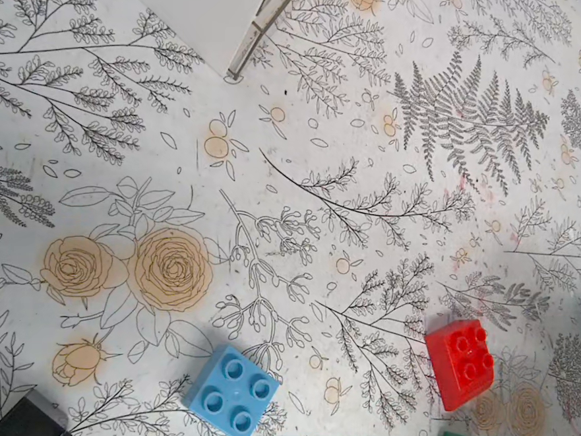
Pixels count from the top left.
depth of the light blue square brick at pixel (x=232, y=390) - 20.6 cm.
the light blue square brick at pixel (x=232, y=390) measured width - 3.5 cm.
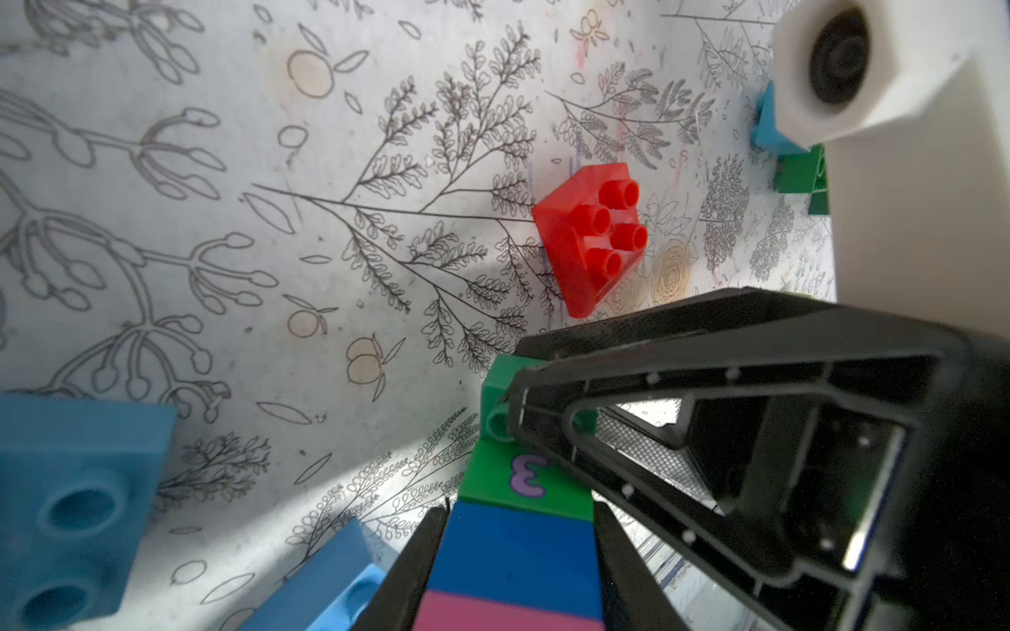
depth of the pink brick at pixel (x=447, y=612) - 5.8 cm.
the blue brick at pixel (x=513, y=557) measured width - 1.7 cm.
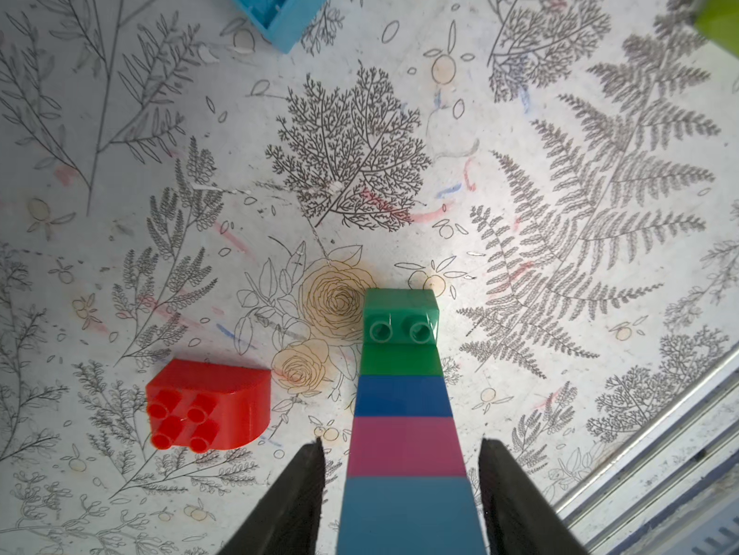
depth of the pink brick - 9.1 cm.
the pink brick measured width - 1.6 cm.
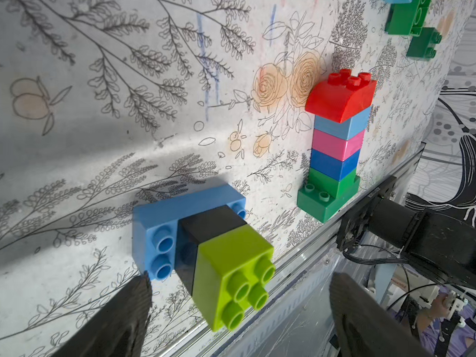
depth of the green brick at pixel (x=233, y=273) - 9.5 cm.
the green brick at pixel (x=233, y=273) measured width - 4.3 cm.
